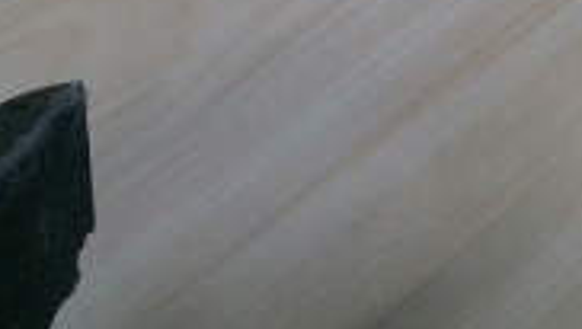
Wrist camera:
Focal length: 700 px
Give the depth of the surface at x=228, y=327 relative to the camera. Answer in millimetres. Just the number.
127
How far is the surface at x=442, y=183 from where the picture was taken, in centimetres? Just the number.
14.0
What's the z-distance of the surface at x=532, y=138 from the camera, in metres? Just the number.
0.146
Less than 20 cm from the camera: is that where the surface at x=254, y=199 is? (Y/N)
Y.
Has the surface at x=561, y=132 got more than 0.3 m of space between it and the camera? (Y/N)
N.
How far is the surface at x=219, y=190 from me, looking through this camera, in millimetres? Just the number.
137
